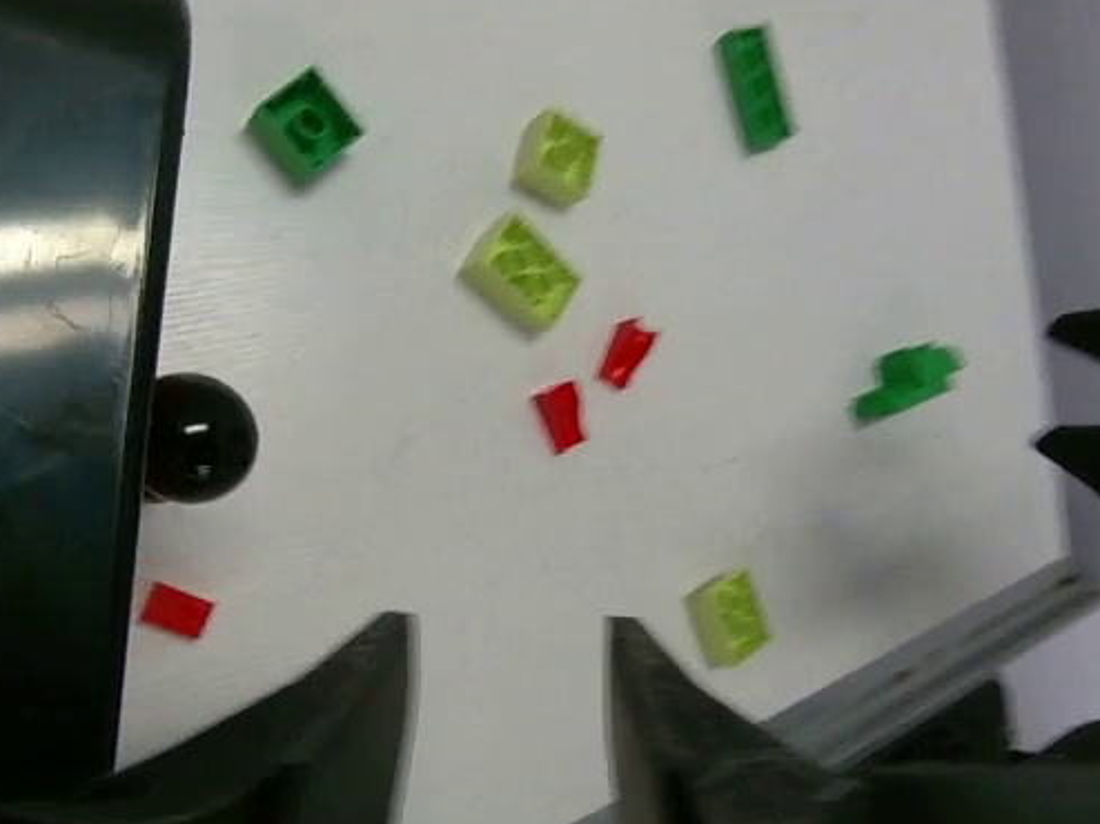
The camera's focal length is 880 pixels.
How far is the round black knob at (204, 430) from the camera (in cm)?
20.6
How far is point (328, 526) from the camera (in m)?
0.379
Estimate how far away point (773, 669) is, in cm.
52.7
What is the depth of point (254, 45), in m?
0.358
